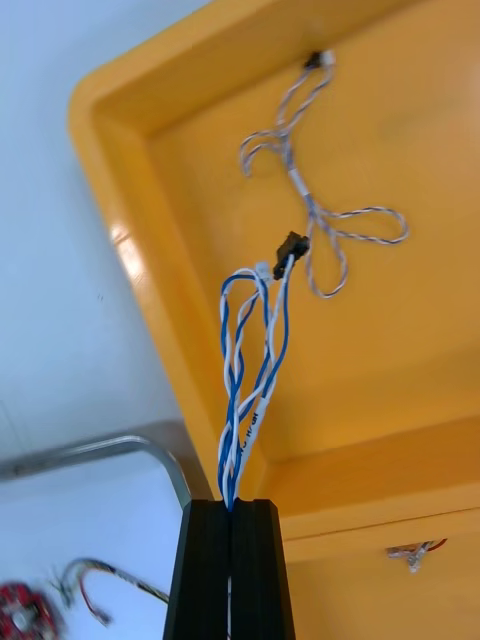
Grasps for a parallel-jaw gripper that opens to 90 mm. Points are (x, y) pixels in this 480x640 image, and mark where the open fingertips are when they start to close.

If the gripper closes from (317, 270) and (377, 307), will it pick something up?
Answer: No

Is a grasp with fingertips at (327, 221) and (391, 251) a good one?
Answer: No

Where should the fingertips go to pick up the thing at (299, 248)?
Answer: [[261, 238], [318, 275]]

